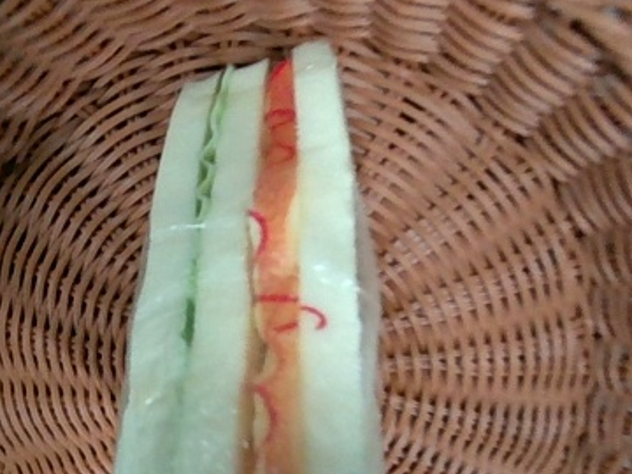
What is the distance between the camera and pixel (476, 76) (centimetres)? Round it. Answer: approx. 21 centimetres
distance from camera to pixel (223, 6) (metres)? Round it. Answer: approx. 0.20 metres
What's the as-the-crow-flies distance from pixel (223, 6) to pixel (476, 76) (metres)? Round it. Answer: approx. 0.08 metres
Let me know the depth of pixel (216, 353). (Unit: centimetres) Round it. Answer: approx. 14 centimetres
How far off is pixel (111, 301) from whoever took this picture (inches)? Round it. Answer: approx. 9 inches
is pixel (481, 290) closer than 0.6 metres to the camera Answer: yes
